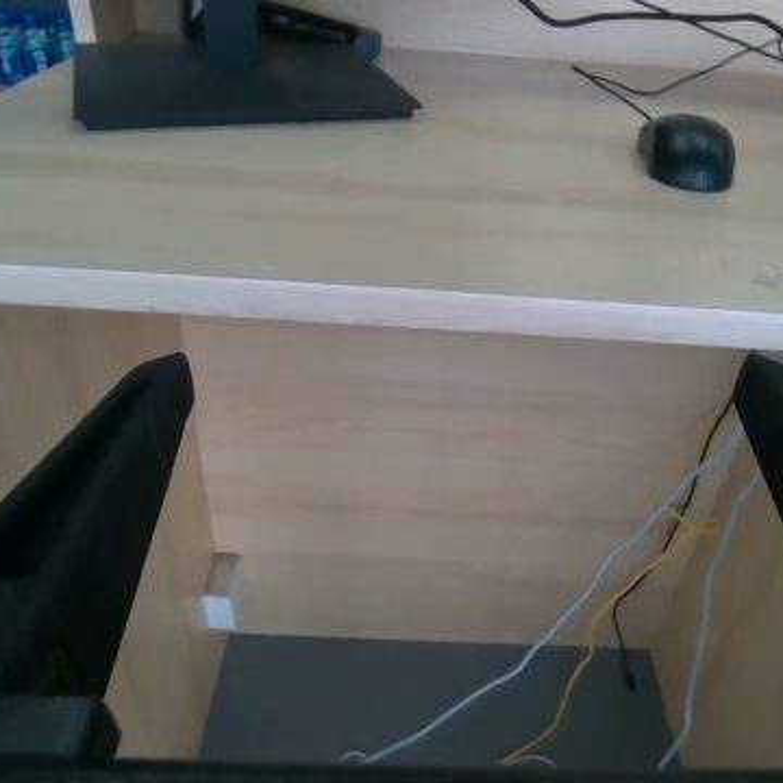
**Question:** Which one is closer to the lens, the computer mouse or the bottle located at (5, 33), in this image?
**Answer:** the computer mouse

**Question:** Ignore everything else; how wide is the computer mouse?
**Answer:** ~0.055 m

